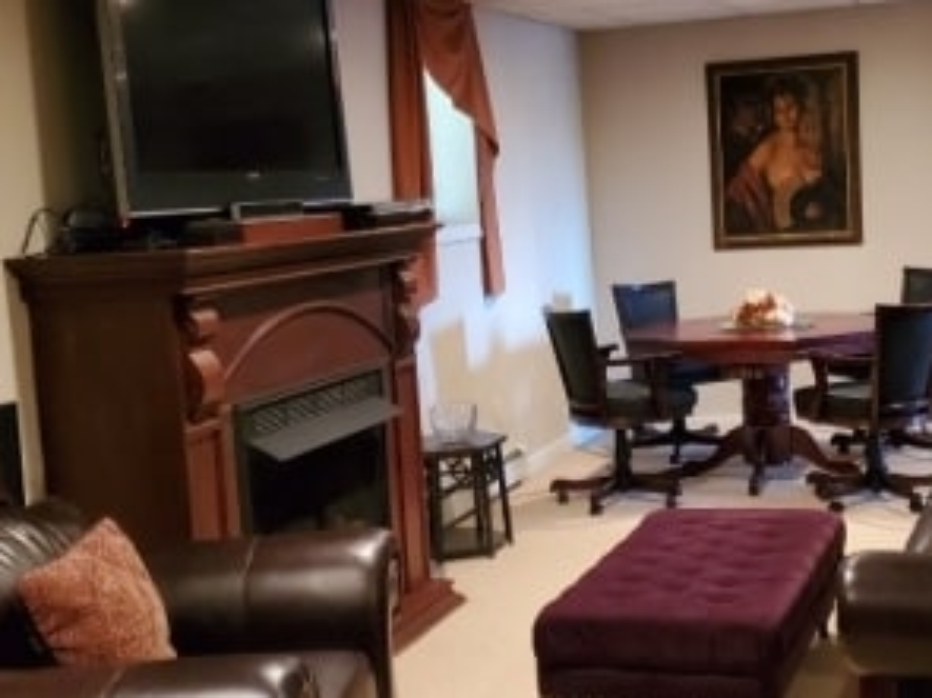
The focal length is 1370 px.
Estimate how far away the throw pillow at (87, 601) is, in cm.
266.8
